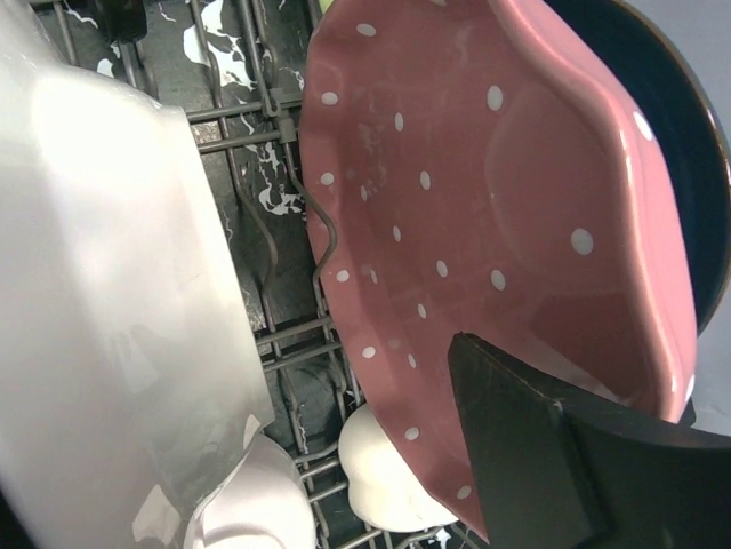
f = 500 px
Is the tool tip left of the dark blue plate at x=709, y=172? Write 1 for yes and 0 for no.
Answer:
1
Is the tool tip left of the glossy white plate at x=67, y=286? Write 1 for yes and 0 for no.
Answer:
0
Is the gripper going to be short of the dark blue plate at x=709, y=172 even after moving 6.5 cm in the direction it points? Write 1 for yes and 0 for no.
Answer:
0
